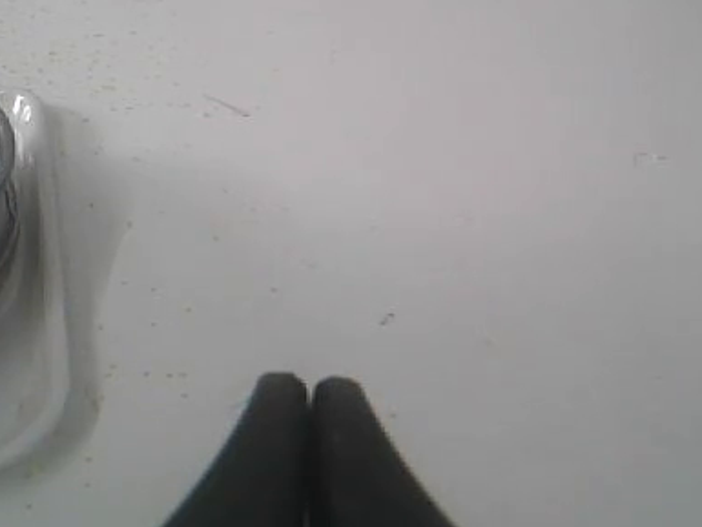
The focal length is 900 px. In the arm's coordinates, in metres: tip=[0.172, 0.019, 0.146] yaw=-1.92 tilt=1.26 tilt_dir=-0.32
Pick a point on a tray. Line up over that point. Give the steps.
Tray: pixel (2, 416)
Going straight down, the gripper lands: below the picture
Offset right in the picture: about -0.122 m
Offset up in the picture: about 0.133 m
Picture right, in the arm's axes = (cos(yaw), sin(yaw)) = (cos(-1.92), sin(-1.92)) = (-0.342, -0.940)
Picture up, in the arm's axes = (-sin(yaw), cos(yaw)) = (0.940, -0.342)
Move = offset right * picture right + offset up * picture up = -0.122 * (-0.342, -0.940) + 0.133 * (0.940, -0.342) = (0.167, 0.069) m
New position = tip + move = (0.172, 0.019) + (0.167, 0.069) = (0.339, 0.088) m
Length of the move = sqrt(0.167^2 + 0.069^2) = 0.181 m
Lined up before the move (within 0.02 m)? 0.181 >= 0.02, so no
